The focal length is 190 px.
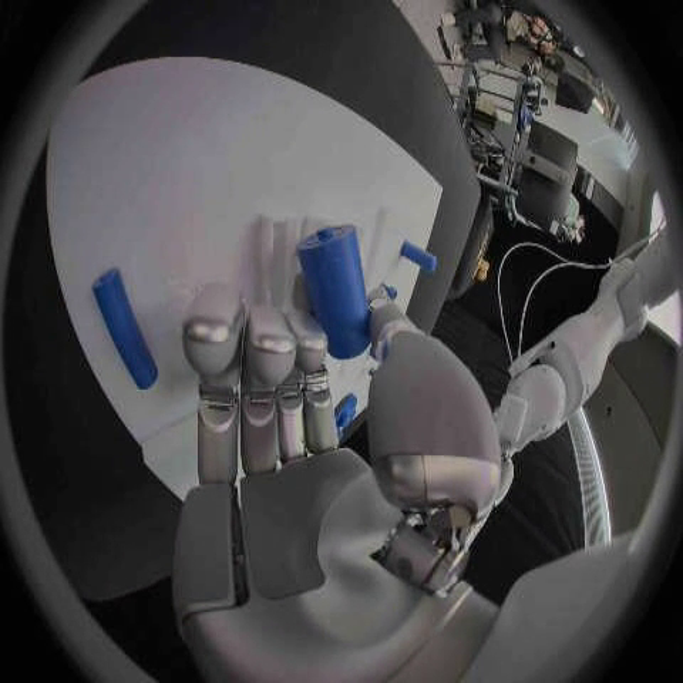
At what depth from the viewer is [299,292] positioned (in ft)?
0.45

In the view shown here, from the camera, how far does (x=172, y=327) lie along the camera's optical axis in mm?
83

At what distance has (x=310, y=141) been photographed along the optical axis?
3.46 inches

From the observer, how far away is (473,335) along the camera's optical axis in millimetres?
1944

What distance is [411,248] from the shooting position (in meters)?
0.19

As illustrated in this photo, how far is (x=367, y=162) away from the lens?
12.1 centimetres

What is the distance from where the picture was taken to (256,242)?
0.322 ft

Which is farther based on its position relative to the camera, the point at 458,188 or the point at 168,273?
the point at 458,188

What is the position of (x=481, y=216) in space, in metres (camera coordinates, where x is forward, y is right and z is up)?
(1.012, 1.034, 0.702)

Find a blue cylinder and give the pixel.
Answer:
[336,292]

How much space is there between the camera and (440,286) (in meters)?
0.47

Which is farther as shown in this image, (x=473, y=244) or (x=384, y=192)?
(x=473, y=244)

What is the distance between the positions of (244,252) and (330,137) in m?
0.08

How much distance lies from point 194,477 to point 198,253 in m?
0.17

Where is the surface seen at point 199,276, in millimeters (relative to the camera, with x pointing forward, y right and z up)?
(83, -71, 27)

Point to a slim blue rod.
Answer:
[125,327]

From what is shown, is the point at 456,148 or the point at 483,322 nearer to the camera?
the point at 456,148

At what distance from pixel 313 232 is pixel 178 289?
0.288 feet

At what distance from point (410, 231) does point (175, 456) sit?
30.4 cm
